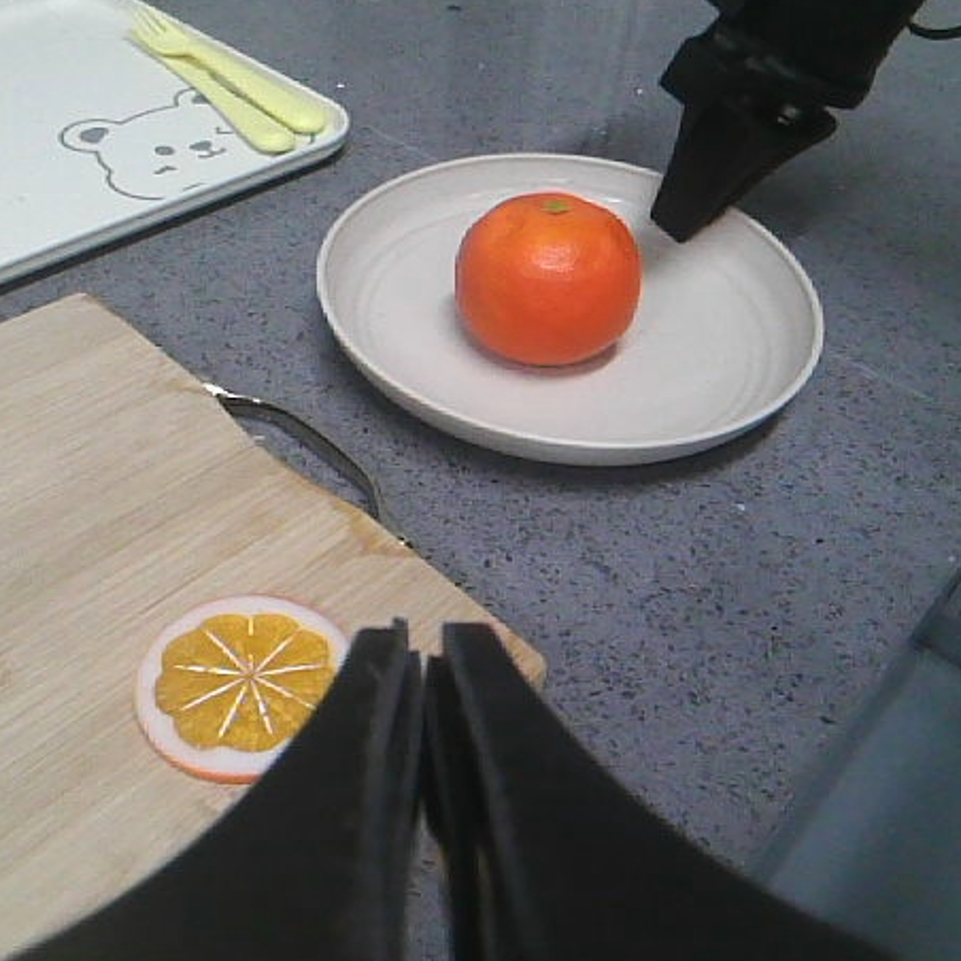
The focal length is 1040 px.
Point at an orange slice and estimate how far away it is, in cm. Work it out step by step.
Position in the image: (234, 679)
Edge pixels: (175, 764), (285, 600)
Apparent size = sqrt((285 - 175)^2 + (764 - 600)^2) = 197 px
Real size ≈ 5.5 cm
Depth = focal length * real size / apparent size = 1040 * 5.5 / 197 = 29.0 cm
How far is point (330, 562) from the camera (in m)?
0.315
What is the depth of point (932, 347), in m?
0.449
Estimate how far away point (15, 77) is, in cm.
57.2
